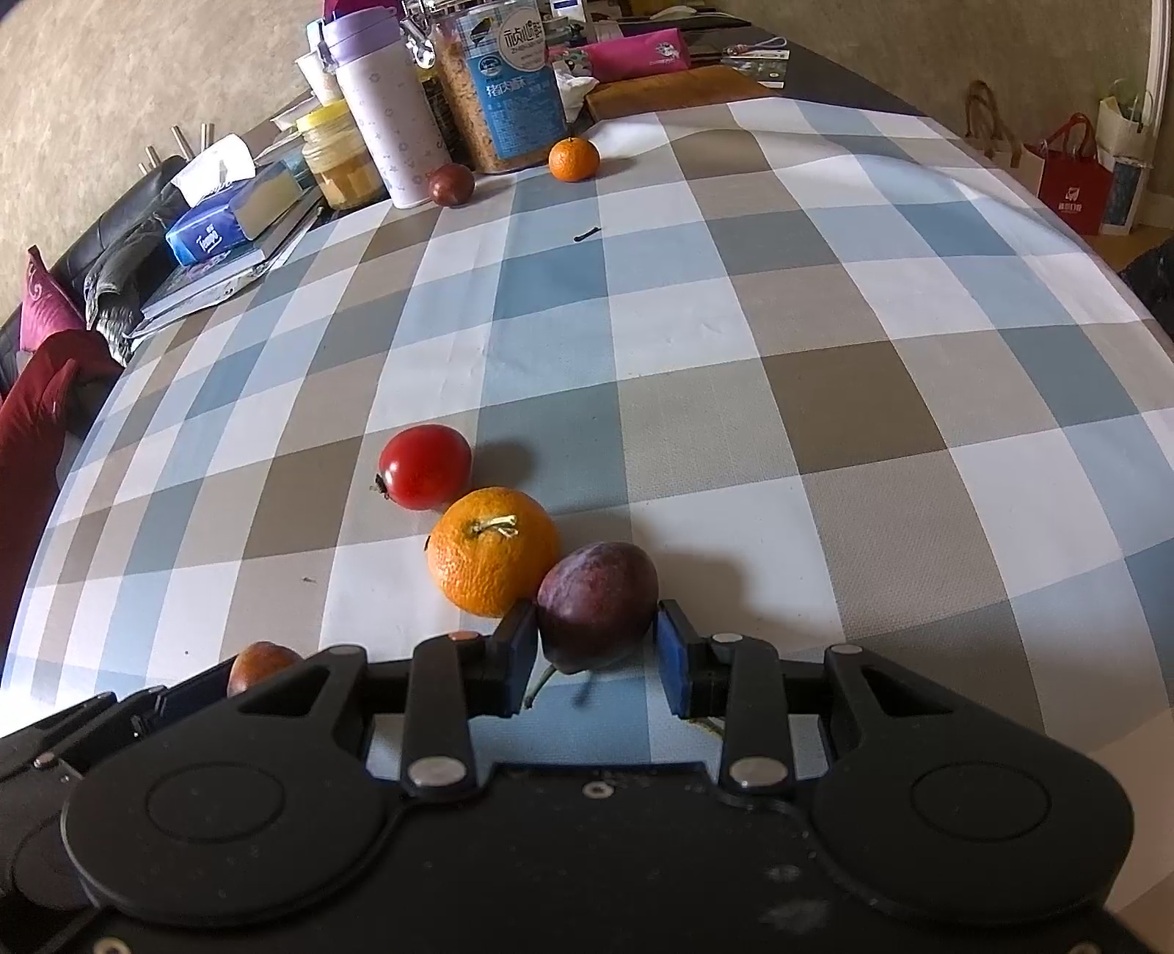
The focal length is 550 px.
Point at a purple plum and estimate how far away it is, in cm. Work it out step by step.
Location: (599, 602)
Edges: (586, 545), (610, 664)
Span in pixels = sqrt((610 - 586)^2 + (664 - 545)^2) = 121 px
Physical span: about 3.1 cm
Distance from the camera = focal length * physical span / span in pixels = 550 * 3.1 / 121 = 14.1 cm
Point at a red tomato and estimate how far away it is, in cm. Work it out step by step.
Location: (426, 467)
Edges: (424, 423), (424, 511)
Span in pixels = 511 - 423 = 88 px
Physical span: about 3.4 cm
Distance from the camera = focal length * physical span / span in pixels = 550 * 3.4 / 88 = 21.2 cm
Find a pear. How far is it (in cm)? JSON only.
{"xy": [261, 661], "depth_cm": 15.1}
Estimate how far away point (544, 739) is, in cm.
15.5
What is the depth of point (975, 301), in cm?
22.1
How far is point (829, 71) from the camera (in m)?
0.48
